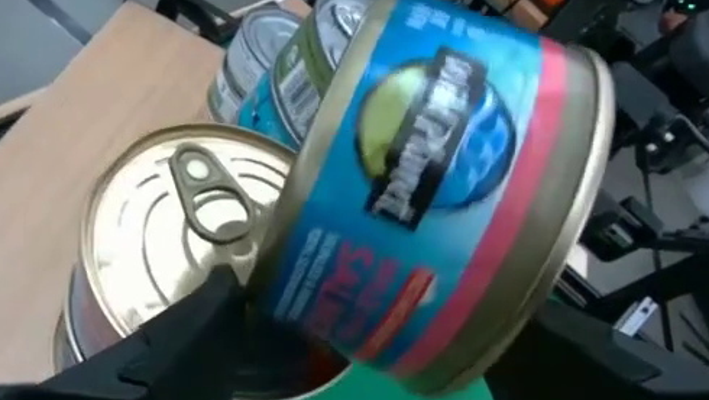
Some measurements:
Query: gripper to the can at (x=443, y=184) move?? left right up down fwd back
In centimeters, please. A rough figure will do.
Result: 1 centimetre right, 3 centimetres up, 2 centimetres back
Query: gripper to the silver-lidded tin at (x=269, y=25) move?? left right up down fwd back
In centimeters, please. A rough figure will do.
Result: 4 centimetres left, 7 centimetres up, 25 centimetres forward
